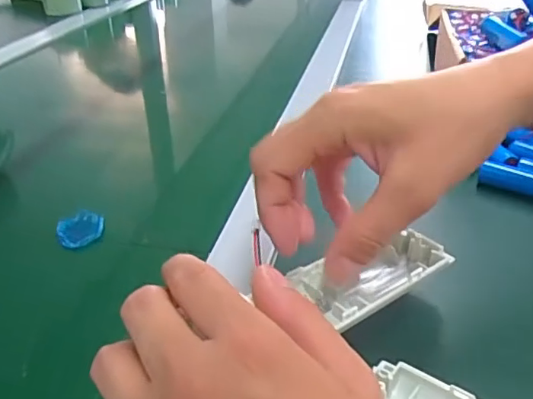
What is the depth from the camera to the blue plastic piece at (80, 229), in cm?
36.6
